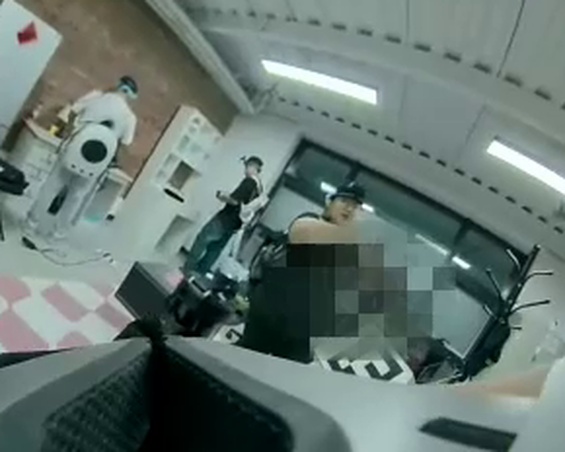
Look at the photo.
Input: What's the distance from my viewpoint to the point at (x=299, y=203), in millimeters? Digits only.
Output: 4583
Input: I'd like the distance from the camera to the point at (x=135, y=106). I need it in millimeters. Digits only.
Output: 2945
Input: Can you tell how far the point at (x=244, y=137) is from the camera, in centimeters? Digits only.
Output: 465.1
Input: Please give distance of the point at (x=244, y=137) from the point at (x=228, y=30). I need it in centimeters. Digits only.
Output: 202.5
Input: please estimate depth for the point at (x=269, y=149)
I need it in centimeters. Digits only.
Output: 459.3
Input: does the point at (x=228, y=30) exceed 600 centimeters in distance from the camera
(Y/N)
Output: N.
